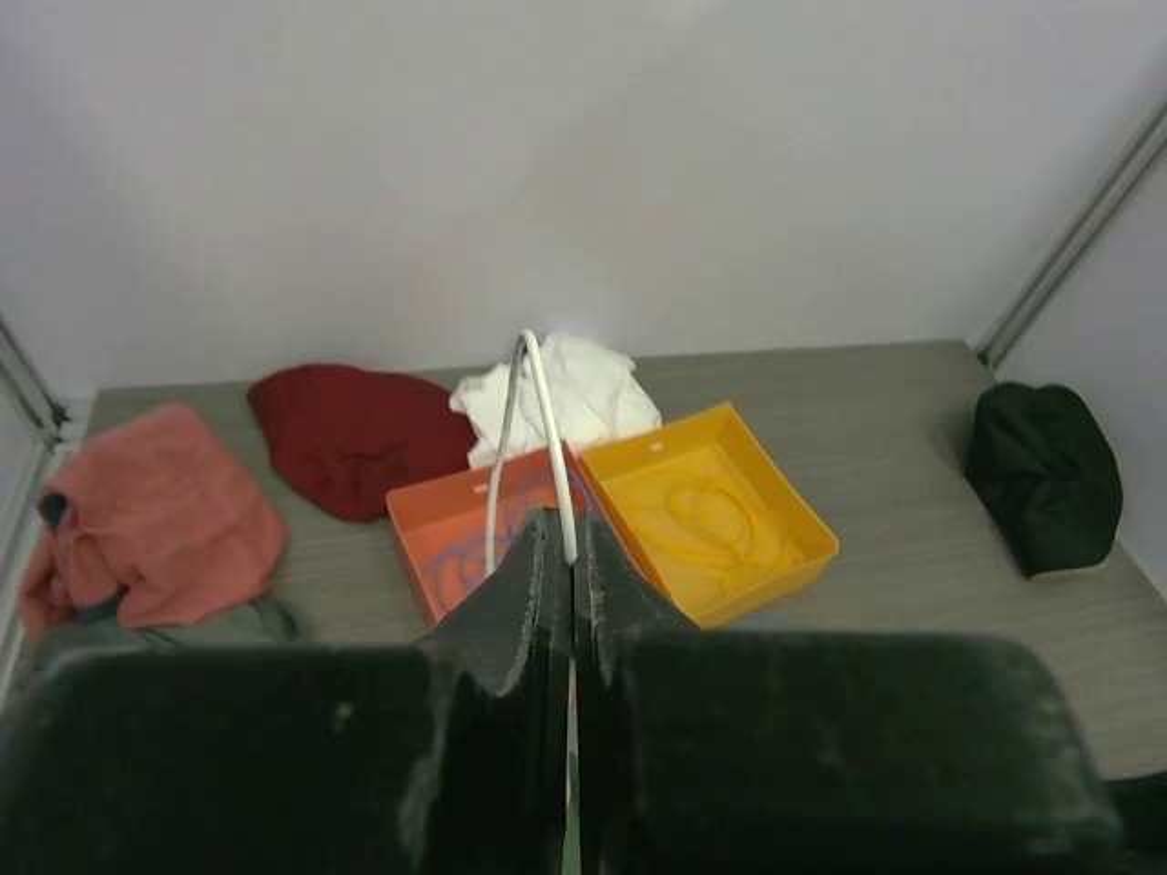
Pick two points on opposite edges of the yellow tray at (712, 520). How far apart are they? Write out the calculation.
Actual size ≈ 20.6 cm
Opposite edges: (659, 429), (767, 600)
Size in pixels = √((767 - 659)² + (600 - 429)²) = 202 px
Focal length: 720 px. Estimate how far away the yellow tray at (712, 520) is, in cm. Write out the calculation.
Distance = focal length × actual size / size in pixels = 720 × 20.6 / 202 = 73.4 cm
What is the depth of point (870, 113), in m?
0.70
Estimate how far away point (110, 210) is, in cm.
62.3
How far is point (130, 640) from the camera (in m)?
0.53
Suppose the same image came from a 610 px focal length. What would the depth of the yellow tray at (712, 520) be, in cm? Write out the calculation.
Distance = focal length × actual size / size in pixels = 610 × 20.6 / 202 = 62.2 cm
